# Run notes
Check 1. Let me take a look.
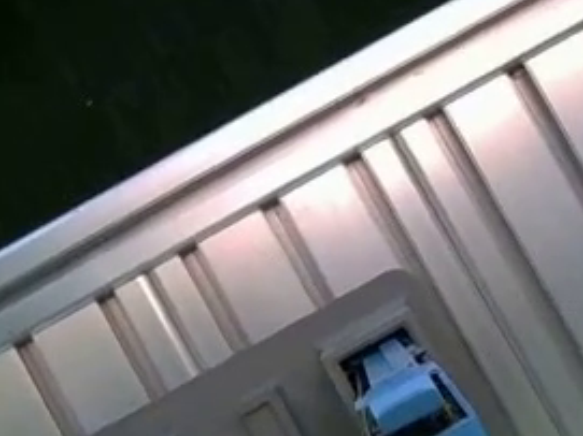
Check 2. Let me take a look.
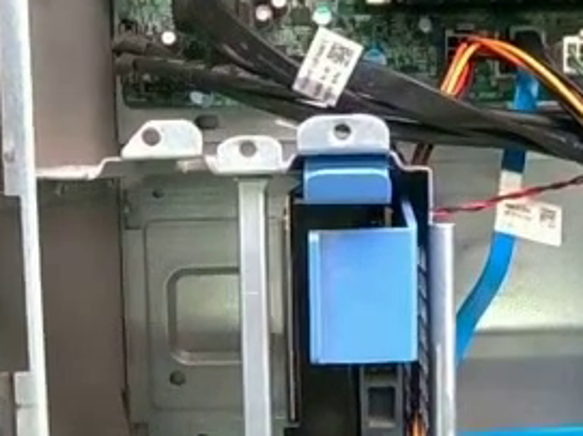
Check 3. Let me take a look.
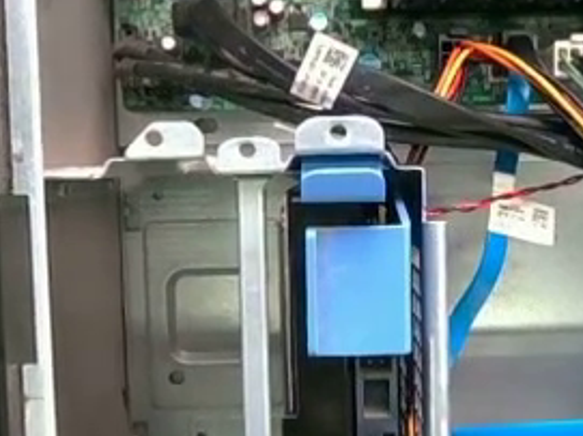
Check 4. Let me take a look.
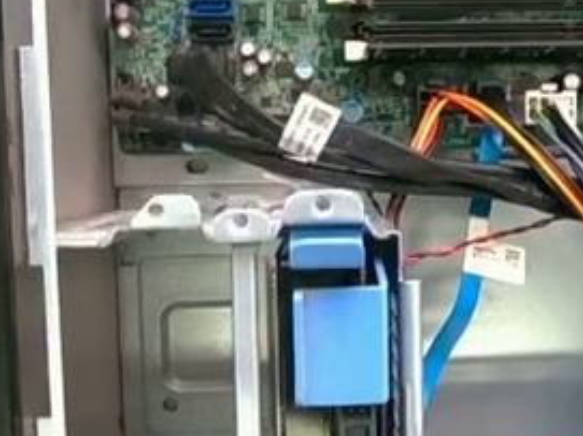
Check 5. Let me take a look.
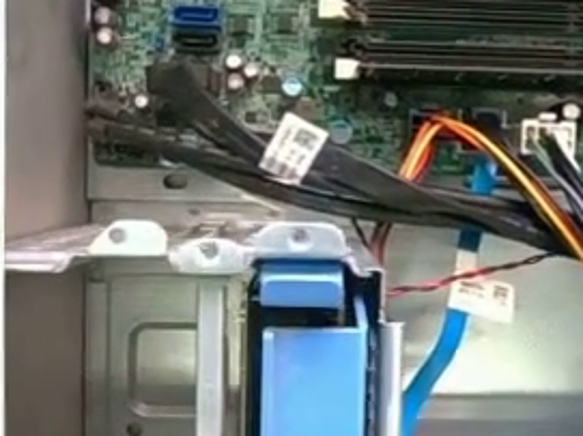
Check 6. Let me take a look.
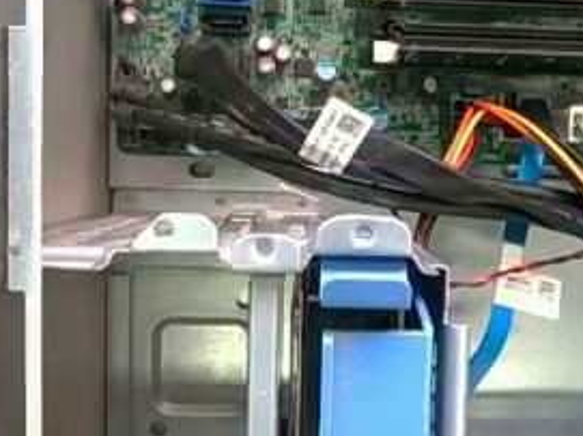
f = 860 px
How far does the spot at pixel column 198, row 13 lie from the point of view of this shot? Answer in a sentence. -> In this image, the depth of the spot at pixel column 198, row 13 is roughly 28.8 cm.
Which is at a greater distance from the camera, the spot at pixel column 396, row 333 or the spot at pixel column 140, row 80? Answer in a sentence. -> Between the spot at pixel column 396, row 333 and the spot at pixel column 140, row 80, the more distant from the lens is the spot at pixel column 140, row 80.
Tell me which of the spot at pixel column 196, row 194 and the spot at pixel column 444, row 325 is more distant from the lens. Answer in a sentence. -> Between the spot at pixel column 196, row 194 and the spot at pixel column 444, row 325, the one lying at greater depth is the spot at pixel column 196, row 194.
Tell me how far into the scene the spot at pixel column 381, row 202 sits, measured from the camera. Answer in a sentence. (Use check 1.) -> In camera coordinates, the spot at pixel column 381, row 202 has a depth of 36.2 cm.
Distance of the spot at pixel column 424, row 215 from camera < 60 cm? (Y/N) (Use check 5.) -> Y
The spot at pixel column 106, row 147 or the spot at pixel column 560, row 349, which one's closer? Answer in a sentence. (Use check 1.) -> Between the spot at pixel column 560, row 349 and the spot at pixel column 106, row 147, the one more in the foreground is the spot at pixel column 560, row 349.
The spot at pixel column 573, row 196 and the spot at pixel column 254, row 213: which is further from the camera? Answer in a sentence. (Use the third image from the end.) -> In terms of distance to the camera, between the spot at pixel column 573, row 196 and the spot at pixel column 254, row 213 the larger belongs to the spot at pixel column 573, row 196.
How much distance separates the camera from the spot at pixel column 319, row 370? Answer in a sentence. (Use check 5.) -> The image puts the spot at pixel column 319, row 370 at a depth of 17.2 cm.
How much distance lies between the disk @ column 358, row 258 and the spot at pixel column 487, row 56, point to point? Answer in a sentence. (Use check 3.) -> Measured point to point, the disk @ column 358, row 258 and the spot at pixel column 487, row 56 are 12.7 cm apart.
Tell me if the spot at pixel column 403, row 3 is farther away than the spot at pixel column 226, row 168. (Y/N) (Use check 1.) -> Y
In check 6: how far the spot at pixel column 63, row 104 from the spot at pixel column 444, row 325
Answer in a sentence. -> The actual distance between the spot at pixel column 63, row 104 and the spot at pixel column 444, row 325 is close to 13.3 cm.
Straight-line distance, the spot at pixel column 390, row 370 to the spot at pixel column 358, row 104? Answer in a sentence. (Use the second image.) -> The segment joining the spot at pixel column 390, row 370 and the spot at pixel column 358, row 104 has a length of 9.1 cm.
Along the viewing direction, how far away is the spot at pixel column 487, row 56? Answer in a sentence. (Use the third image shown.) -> The z-distance from the camera to the spot at pixel column 487, row 56 is 27.0 cm.
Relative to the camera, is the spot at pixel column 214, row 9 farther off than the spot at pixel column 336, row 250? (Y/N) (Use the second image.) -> Y
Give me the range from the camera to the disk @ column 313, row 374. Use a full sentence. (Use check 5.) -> The distance between the camera and the disk @ column 313, row 374 comes out to 17.2 cm.
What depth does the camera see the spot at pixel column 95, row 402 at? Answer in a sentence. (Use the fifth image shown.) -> The spot at pixel column 95, row 402 appears at a camera distance of 32.7 cm.
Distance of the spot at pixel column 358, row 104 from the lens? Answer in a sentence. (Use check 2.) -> The camera is separated from the spot at pixel column 358, row 104 by 23.6 cm.
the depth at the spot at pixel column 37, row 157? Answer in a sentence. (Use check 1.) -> Along the camera's viewing axis, the spot at pixel column 37, row 157 is 120.4 cm out.
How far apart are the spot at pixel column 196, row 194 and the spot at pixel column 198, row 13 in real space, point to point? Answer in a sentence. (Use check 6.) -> Measured point to point, the spot at pixel column 196, row 194 and the spot at pixel column 198, row 13 are 6.2 cm apart.
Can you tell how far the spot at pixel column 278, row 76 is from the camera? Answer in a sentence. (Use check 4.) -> Measured from the camera, the spot at pixel column 278, row 76 is 32.0 cm away.
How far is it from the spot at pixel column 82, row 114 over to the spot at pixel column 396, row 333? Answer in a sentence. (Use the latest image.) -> The straight-line distance between the spot at pixel column 82, row 114 and the spot at pixel column 396, row 333 is 14.3 cm.
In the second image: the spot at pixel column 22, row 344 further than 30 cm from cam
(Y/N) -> N
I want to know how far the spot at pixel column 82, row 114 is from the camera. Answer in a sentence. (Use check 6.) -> Relative to the camera, the spot at pixel column 82, row 114 sits at a depth of 26.2 cm.
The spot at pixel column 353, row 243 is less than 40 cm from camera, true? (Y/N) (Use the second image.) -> Y
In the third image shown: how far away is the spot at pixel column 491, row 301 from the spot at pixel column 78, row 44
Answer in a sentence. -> The straight-line distance between the spot at pixel column 78, row 44 and the spot at pixel column 491, row 301 is 17.7 cm.
